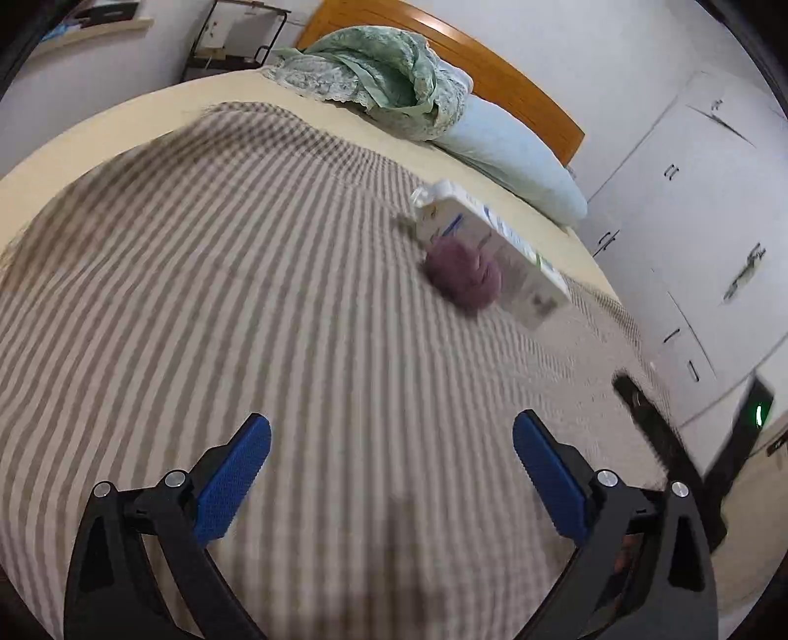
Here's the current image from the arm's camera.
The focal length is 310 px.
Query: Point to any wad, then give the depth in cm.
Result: (464, 276), 26.6 cm
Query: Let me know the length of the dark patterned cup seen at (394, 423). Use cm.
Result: I don't see the dark patterned cup anywhere in the frame.
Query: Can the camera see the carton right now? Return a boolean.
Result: True
